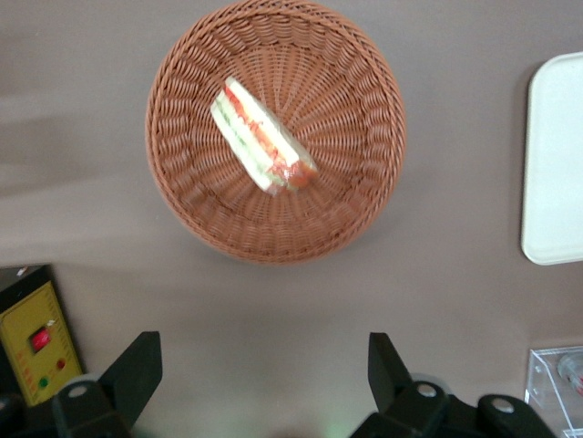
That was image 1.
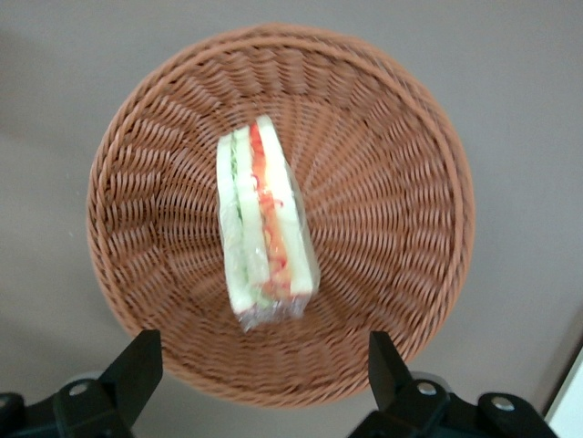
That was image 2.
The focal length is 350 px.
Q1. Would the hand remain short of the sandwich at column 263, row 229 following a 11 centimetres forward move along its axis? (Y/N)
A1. N

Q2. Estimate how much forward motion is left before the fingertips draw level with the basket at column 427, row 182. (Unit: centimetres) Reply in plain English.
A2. Approx. 12.6 centimetres.

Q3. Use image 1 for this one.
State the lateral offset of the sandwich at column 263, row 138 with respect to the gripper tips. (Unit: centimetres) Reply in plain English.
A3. Around 1.7 centimetres to the left.

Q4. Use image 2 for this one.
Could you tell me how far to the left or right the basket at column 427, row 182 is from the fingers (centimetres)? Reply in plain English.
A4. 11.8 centimetres to the right or so.

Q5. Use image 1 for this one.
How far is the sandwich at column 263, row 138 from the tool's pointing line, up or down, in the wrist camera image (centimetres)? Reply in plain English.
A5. 10.4 centimetres up.

